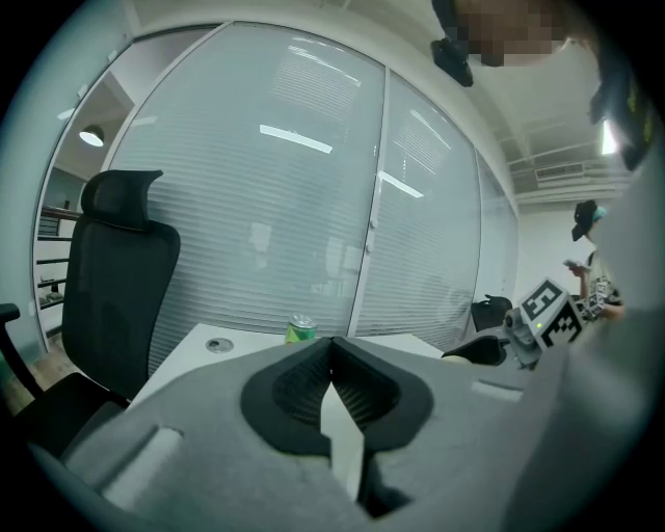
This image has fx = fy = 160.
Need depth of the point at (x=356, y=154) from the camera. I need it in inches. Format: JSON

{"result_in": 21.5}

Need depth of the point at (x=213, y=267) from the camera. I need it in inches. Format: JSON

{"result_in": 16.1}

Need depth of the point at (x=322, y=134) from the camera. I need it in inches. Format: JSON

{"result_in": 19.2}

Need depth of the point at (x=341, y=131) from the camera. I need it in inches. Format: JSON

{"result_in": 20.2}

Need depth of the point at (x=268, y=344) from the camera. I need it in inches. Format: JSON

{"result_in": 14.5}

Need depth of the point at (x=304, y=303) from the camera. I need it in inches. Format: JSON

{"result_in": 20.4}

